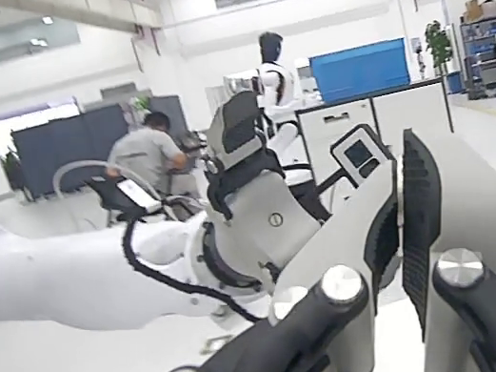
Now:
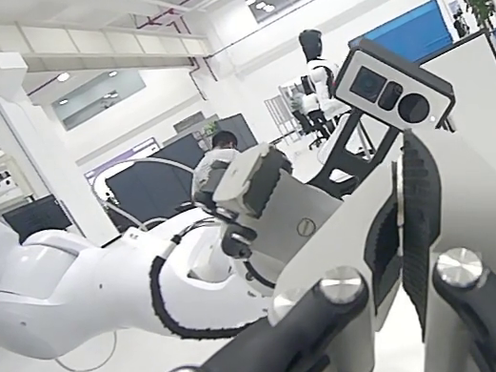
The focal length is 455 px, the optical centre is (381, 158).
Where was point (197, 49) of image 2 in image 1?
[146, 18]
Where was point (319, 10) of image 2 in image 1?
[283, 11]
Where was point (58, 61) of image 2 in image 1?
out of view
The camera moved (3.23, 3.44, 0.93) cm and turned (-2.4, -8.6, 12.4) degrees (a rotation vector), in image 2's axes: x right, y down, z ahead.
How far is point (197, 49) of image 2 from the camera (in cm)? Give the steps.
Match in image 1: (146, 18)
Lens distortion: too large to triangulate
Depth ≈ 661.2 cm
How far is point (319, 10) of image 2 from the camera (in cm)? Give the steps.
Match in image 1: (283, 11)
Lens distortion: small
Corrected for the turn = (283, 11) rotated by (2.4, 8.6, -12.4) degrees = (321, 11)
Disparity in x = 321 - 319 = 2 px, too small to triangulate
Depth ≈ 642.9 cm
